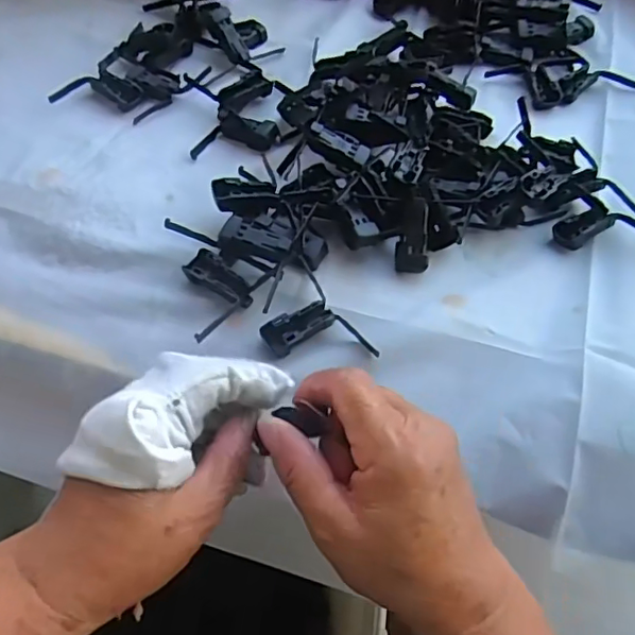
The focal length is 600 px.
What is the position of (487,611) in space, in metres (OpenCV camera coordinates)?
(0.070, 0.120, 0.246)

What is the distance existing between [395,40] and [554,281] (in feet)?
0.84

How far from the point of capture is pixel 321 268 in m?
0.40

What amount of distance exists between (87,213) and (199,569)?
1.333 ft

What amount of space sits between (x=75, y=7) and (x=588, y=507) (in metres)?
0.57

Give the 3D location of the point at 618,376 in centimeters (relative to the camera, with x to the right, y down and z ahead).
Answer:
(17.7, 3.5, 35.3)

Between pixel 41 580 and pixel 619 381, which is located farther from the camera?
pixel 619 381

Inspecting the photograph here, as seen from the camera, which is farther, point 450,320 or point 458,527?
point 450,320

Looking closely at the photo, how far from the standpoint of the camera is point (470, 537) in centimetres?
25.1

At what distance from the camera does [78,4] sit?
54.0 cm

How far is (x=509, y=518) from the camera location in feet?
1.06

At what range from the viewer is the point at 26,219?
1.332ft

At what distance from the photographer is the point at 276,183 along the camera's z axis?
0.43 metres

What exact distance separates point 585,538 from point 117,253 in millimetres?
327

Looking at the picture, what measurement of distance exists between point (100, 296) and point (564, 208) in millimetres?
330

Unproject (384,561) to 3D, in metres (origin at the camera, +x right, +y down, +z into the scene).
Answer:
(0.027, 0.097, 0.240)

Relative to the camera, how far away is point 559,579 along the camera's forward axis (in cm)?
31.1

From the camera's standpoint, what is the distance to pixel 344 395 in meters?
0.25

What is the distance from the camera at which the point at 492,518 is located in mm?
325

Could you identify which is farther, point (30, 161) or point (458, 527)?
point (30, 161)

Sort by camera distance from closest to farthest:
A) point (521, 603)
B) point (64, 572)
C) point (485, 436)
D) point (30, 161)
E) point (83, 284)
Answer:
point (64, 572) < point (521, 603) < point (485, 436) < point (83, 284) < point (30, 161)

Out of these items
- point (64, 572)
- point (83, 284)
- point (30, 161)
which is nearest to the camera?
point (64, 572)

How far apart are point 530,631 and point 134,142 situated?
0.40 meters
